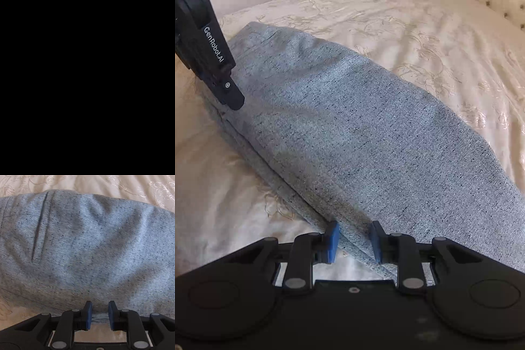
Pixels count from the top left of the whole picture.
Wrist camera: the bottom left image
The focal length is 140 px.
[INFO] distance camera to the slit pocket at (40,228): 18.8 cm
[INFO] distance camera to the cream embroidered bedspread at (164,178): 24.1 cm
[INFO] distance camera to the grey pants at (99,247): 18.4 cm
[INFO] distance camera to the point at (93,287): 17.6 cm
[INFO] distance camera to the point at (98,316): 16.7 cm
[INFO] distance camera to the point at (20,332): 6.3 cm
